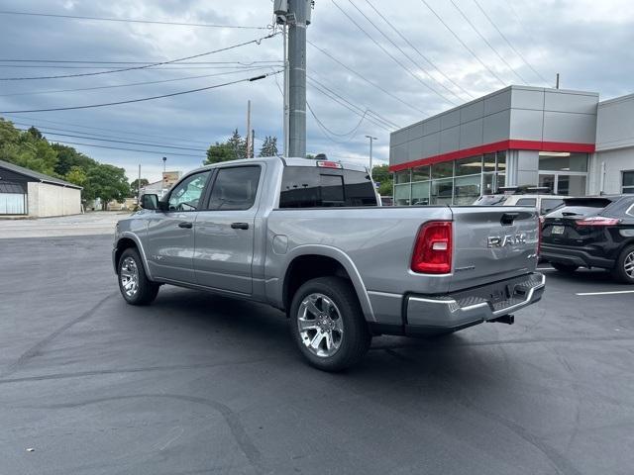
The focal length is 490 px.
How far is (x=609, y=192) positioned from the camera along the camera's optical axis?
19.4m

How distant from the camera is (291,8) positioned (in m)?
14.5

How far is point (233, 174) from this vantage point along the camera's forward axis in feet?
18.1

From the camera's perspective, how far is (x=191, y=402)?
3.74 m

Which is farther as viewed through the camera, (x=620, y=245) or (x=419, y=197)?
(x=419, y=197)

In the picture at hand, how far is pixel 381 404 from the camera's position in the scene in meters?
3.75

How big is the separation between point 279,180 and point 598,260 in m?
6.54

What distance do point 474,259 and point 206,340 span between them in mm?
3014

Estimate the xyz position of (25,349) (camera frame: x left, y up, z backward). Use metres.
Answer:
(2.98, -1.15, -4.98)

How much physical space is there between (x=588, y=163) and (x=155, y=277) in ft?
64.9

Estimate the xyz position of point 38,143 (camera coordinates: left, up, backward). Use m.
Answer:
(44.04, 14.78, -77.06)

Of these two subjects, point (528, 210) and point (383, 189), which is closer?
point (528, 210)

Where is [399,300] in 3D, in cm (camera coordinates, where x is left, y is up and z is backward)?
(-63, -48, -372)

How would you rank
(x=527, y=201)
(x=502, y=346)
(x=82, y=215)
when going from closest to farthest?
1. (x=502, y=346)
2. (x=527, y=201)
3. (x=82, y=215)

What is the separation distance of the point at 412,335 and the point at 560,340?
8.23ft

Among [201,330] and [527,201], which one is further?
[527,201]

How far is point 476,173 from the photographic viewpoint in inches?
874

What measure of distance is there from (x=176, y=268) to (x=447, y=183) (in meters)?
20.7

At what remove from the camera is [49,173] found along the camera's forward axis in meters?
69.9

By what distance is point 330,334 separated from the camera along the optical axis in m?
4.36

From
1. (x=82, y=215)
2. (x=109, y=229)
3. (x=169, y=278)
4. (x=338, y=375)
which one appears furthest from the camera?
(x=82, y=215)

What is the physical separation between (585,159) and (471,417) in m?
20.3

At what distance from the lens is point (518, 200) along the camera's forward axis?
11719mm
